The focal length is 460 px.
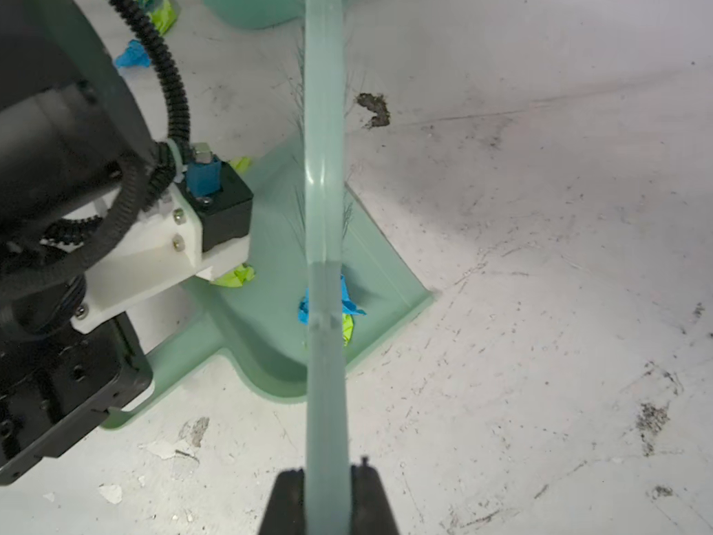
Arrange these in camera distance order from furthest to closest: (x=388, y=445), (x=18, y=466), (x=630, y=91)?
1. (x=630, y=91)
2. (x=388, y=445)
3. (x=18, y=466)

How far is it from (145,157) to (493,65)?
0.284 m

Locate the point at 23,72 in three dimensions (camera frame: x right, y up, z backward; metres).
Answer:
(-0.075, 0.041, -0.096)

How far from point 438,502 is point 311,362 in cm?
23.0

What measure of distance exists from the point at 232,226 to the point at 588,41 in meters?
0.284

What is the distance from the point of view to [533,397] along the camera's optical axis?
0.301 meters

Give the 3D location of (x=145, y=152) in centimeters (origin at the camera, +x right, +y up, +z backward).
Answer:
(-6.4, 3.3, -13.3)

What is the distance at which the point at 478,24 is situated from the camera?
0.343 metres

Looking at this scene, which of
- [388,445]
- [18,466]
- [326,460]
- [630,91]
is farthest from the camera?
[630,91]

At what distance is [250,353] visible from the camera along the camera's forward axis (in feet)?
1.012

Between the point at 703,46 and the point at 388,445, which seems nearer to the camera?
the point at 388,445

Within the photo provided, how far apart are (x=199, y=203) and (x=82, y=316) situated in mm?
65

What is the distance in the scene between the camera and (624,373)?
11.75 inches

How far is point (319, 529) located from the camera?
0.259 feet

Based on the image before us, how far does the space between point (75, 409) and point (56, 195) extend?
95mm

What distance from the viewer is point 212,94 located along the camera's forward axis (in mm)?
354

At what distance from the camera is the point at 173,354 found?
0.281 meters

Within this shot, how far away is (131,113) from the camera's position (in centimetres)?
13.7

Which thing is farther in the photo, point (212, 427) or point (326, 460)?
point (212, 427)

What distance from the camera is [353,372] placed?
31.2 centimetres

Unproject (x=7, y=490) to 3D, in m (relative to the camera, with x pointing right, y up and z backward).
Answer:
(-0.244, -0.145, -0.319)

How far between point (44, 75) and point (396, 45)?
0.958 ft
